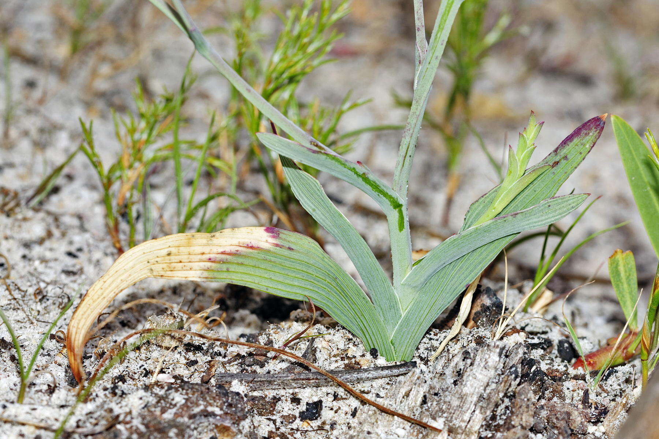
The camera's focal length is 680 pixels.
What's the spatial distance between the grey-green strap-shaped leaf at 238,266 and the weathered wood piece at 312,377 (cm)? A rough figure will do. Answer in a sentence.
In the real scene, the grey-green strap-shaped leaf at 238,266 and the weathered wood piece at 312,377 are separated by 3 cm, point to point.
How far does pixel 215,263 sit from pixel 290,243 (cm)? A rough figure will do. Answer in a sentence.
The vector from pixel 290,243 to pixel 215,263 has a length of 2 cm.
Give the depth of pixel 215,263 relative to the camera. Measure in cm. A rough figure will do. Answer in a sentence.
Seen from the camera, pixel 215,263 lies at a depth of 16 cm.
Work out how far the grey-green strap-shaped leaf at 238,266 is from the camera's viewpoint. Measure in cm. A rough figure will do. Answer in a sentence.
The grey-green strap-shaped leaf at 238,266 is at a depth of 16 cm.
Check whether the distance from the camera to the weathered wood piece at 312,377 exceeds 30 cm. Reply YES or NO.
NO
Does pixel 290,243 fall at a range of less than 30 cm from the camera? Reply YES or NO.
YES
